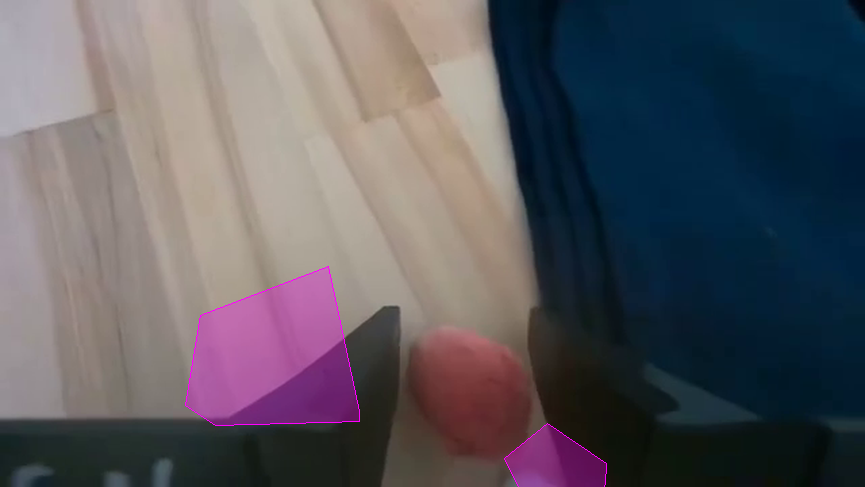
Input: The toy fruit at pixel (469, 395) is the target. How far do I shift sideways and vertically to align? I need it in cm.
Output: left 0.2 centimeters, down 0.3 centimeters
